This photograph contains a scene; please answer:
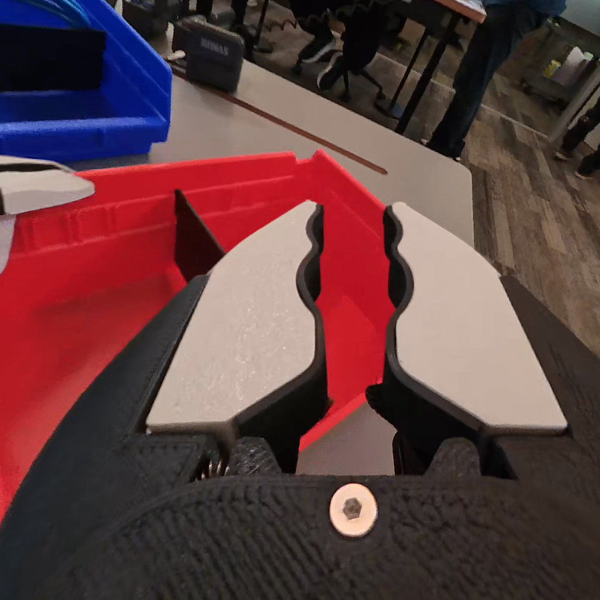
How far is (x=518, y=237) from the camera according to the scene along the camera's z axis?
201.1 cm

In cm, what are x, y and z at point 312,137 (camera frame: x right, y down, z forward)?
(2.1, -25.8, 59.6)

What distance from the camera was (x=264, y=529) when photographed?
5.5 cm

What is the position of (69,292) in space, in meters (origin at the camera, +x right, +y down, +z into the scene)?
(-0.163, -0.010, 0.322)

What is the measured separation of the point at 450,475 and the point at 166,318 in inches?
2.43

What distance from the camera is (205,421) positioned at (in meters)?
0.07

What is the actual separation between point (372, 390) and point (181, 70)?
22.50 inches

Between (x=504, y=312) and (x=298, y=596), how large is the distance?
0.197ft

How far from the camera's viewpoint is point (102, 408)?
7.5 centimetres

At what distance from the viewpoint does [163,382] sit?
78 millimetres

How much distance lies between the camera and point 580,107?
308.3cm

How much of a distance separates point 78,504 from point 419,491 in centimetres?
4.6

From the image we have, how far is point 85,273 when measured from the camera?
318 millimetres

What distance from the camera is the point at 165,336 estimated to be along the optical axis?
0.09 metres

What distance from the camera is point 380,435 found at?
32.7cm

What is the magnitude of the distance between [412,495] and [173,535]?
0.03 metres

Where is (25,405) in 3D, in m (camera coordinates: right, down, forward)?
(-0.160, 0.058, 0.281)
